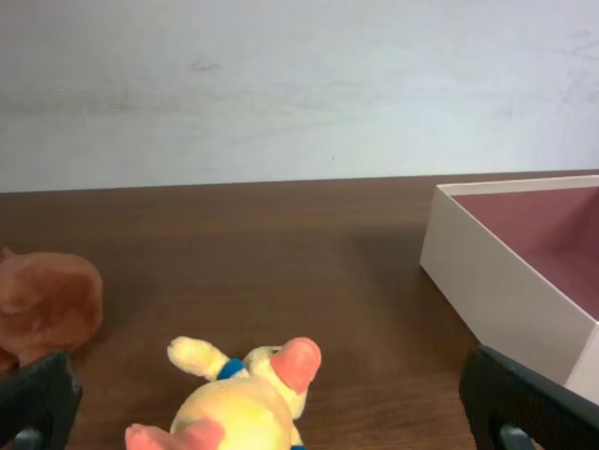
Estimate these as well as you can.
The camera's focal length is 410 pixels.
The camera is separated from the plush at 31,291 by 28.8 cm.
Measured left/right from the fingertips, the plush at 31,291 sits 17.3 cm left.
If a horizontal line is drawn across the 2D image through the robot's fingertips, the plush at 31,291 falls above it.
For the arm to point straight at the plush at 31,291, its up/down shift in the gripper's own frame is 9.7 cm down.
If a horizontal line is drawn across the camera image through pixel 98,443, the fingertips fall above it.
